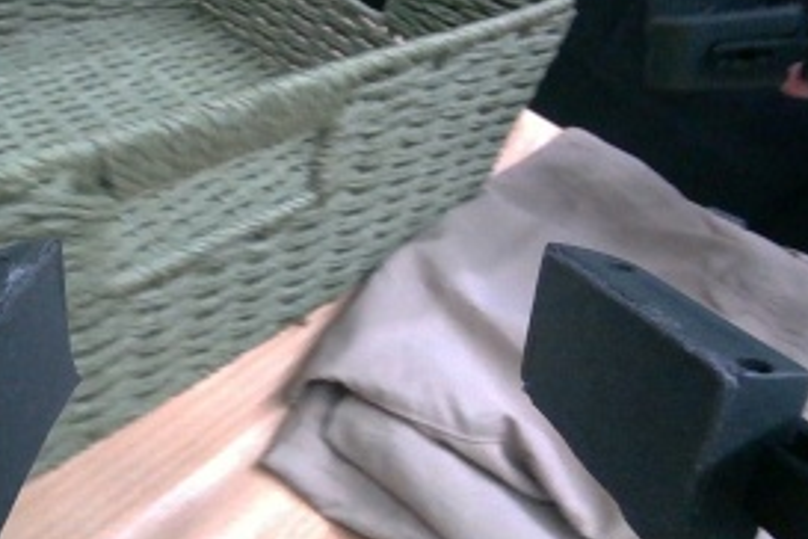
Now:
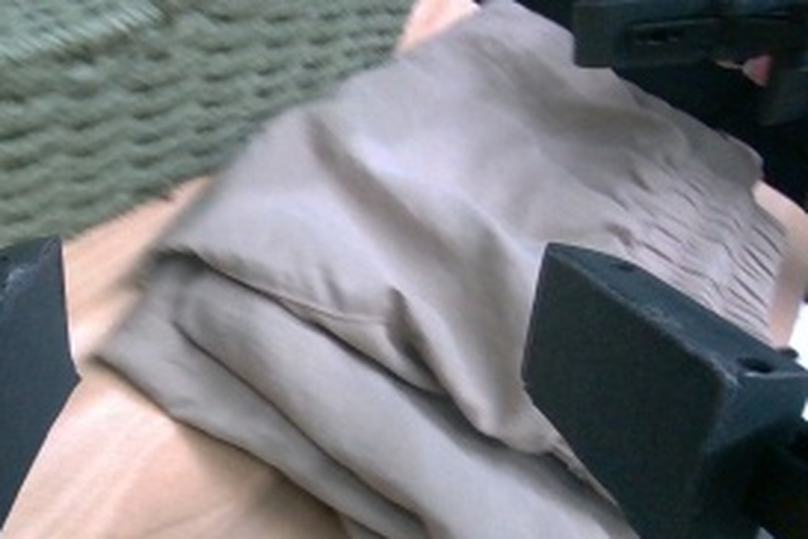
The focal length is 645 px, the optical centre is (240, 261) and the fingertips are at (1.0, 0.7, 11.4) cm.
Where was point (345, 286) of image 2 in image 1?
[468, 413]
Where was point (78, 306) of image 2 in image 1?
[241, 420]
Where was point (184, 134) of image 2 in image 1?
[320, 275]
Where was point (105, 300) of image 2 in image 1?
[261, 414]
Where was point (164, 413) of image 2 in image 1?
[318, 512]
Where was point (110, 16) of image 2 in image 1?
[283, 204]
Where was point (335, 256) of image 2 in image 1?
[457, 386]
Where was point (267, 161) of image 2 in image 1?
[390, 297]
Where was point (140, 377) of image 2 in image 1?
[298, 482]
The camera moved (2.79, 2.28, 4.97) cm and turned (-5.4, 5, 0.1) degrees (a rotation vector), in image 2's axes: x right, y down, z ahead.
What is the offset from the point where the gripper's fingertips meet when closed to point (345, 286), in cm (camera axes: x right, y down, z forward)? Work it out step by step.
Match in image 1: (468, 413)
Lens distortion: small
Without the rotation = (468, 413) rotated by (5.4, -5, -0.1) degrees = (403, 347)
Disparity in y = 347 − 286 = 61 px
Pixels from centre = 347 − 261 = 86 px
Depth = (focal length × move down − pixels from centre × move ahead) ÷ disparity = (645 × 2.28 − 86 × 4.97) ÷ 61 = (1470.6 − 427.42) ÷ 61 = 1043.18 ÷ 61 = 17.1 cm
Right of the camera = (x − centre x) × depth ÷ focal length = (345 − 240) × 17.1 ÷ 645 = 2.8 cm
Down from the camera = (y − centre y) × depth ÷ focal length = (286 − 261) × 17.1 ÷ 645 = 0.7 cm
Offset = (right, down, depth) − fingertips = (2.8, 0.7, 17.1) − (1.0, 0.7, 11.4) = (1.8, 0.0, 5.7) cm
Between the fingers? no
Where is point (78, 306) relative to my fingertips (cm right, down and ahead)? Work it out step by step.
Match in image 1: (241, 420)
Lens distortion: small
Without the rotation = (241, 420) rotated by (5.4, -5, -0.1) degrees = (185, 357)
Disparity in x = 185 − 78 = 107 px
Pixels from centre = 185 − 240 = -55 px
Depth = (focal length × move right − pixels from centre × move ahead) ÷ disparity = (645 × 2.79 − (-55) × 4.97) ÷ 107 = (1799.55 − (-273.35)) ÷ 107 = 2072.9 ÷ 107 = 19.4 cm
Right of the camera = (x − centre x) × depth ÷ focal length = (78 − 240) × 19.4 ÷ 645 = -4.9 cm
Down from the camera = (y − centre y) × depth ÷ focal length = (306 − 261) × 19.4 ÷ 645 = 1.4 cm
Offset = (right, down, depth) − fingertips = (-4.9, 1.4, 19.4) − (1.0, 0.7, 11.4) = (-5.9, 0.7, 8.0) cm
Between the fingers? no
